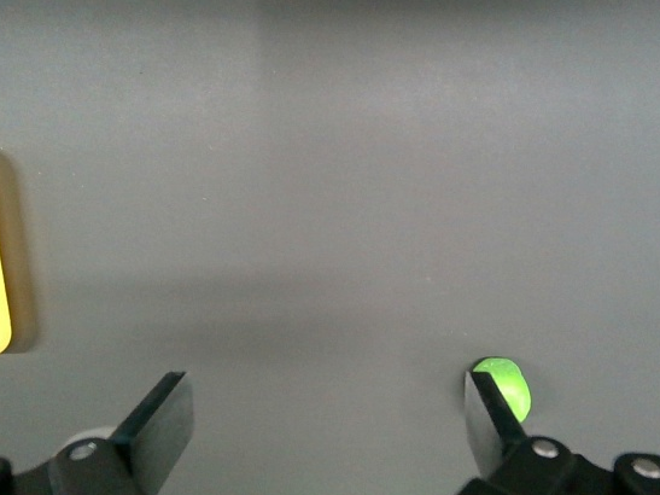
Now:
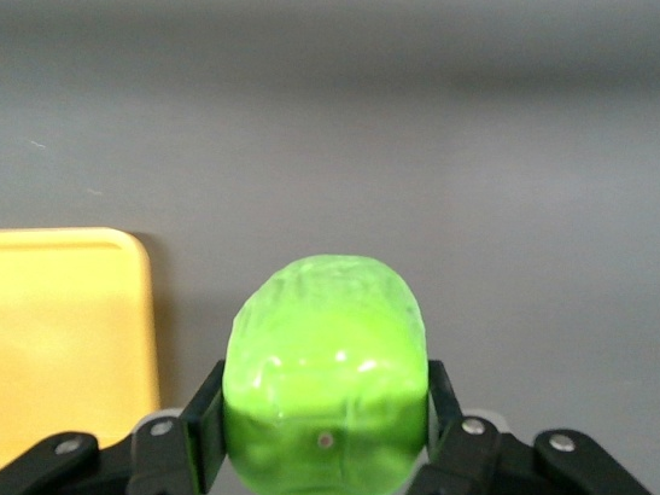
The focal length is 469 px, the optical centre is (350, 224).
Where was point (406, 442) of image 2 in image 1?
moved
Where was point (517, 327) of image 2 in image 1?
[326, 232]
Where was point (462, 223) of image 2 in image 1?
[274, 139]
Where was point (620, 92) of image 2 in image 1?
[413, 14]
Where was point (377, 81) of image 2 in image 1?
[191, 7]
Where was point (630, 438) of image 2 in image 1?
[429, 328]
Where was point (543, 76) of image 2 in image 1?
[342, 0]
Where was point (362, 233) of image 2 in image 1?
[186, 149]
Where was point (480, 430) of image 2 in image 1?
on the gripper
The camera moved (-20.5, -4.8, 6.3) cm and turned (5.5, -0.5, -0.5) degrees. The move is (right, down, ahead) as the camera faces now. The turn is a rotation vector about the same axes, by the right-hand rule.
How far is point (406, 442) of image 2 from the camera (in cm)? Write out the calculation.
Same point in image 1: it moved, so can't triangulate
Depth ≈ 12.9 cm
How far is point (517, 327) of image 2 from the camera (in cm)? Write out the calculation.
Same point in image 1: (326, 232)
Lens distortion: small
With the camera's turn undone = (326, 232) rotated by (-5.5, 0.5, 0.5) degrees = (330, 277)
Disparity in x = 330 - 517 = -187 px
Pixels from centre = 330 - 350 = -20 px
Depth = (focal length * move right - pixels from centre * move ahead) / disparity = (469 * (-20.5) - (-20) * 6.3) / (-187) = (-9614.5 - (-126)) / (-187) = -9488.5 / (-187) = 50.7 cm
